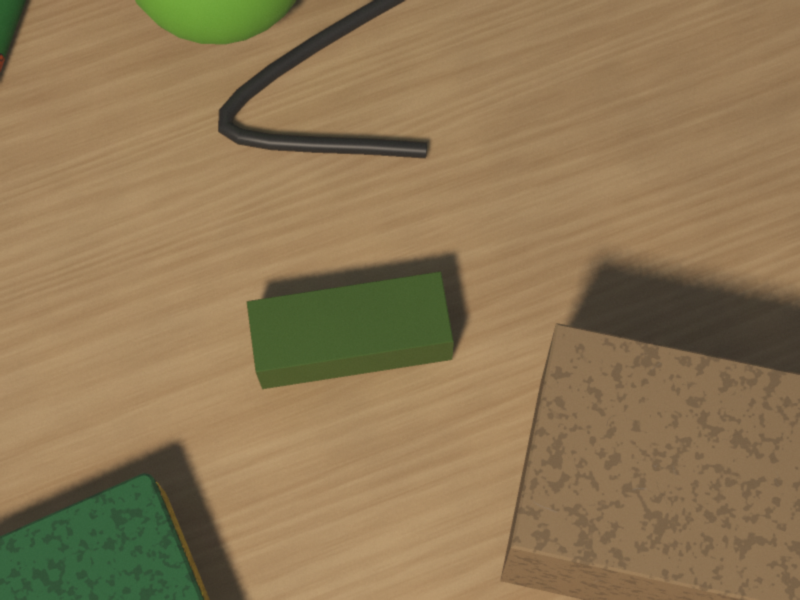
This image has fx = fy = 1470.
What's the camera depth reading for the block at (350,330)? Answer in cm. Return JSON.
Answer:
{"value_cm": 48.9}
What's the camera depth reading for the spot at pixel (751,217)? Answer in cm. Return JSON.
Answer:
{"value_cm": 52.3}
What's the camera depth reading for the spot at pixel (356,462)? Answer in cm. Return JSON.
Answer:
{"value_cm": 49.6}
